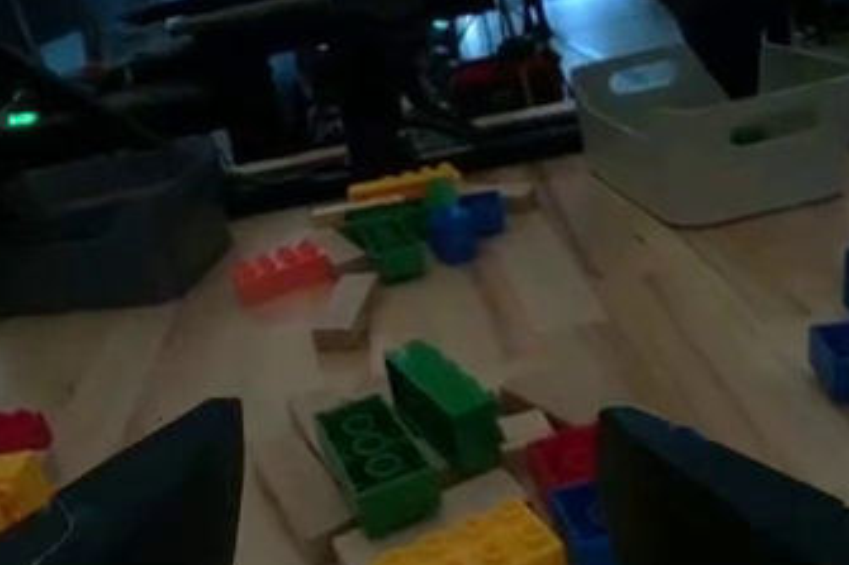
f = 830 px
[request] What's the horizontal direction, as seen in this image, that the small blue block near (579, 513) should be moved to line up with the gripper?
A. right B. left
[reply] B
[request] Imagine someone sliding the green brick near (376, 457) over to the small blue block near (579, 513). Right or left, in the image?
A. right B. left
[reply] A
